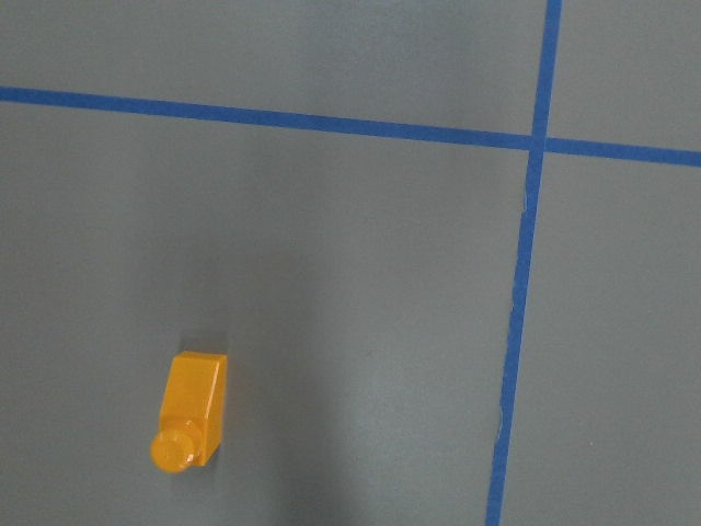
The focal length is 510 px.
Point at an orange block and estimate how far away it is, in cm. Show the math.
Pixel: (188, 437)
Edges: (178, 471), (208, 353)
Apparent size = sqrt((208 - 178)^2 + (471 - 353)^2) = 122 px
Physical size ≈ 7.5 cm
Depth = focal length * physical size / apparent size = 510 * 7.5 / 122 = 31.4 cm
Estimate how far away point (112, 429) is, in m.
0.356
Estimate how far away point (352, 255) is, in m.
0.348
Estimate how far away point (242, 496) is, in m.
0.357
